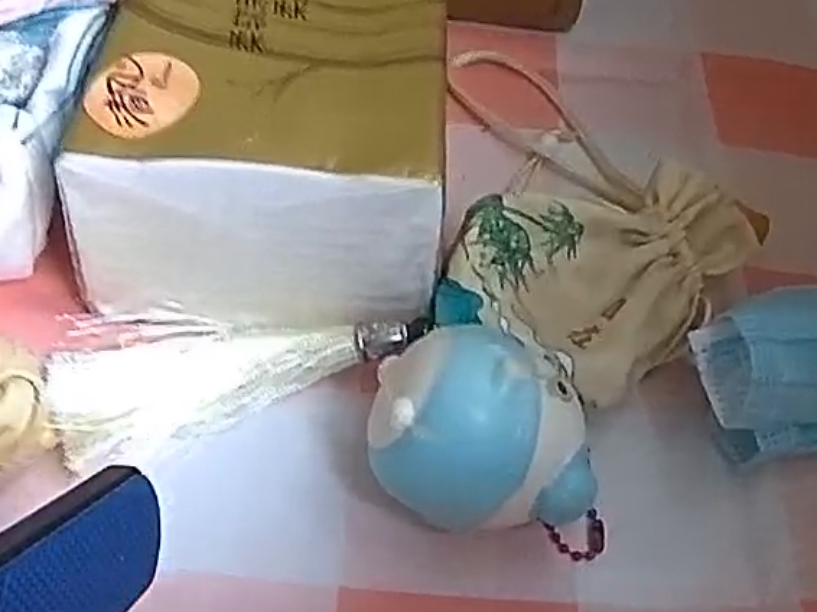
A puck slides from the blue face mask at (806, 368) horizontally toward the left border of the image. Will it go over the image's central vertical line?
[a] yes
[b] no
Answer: [a]
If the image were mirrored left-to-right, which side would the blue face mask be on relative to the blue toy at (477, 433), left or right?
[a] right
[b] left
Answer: [b]
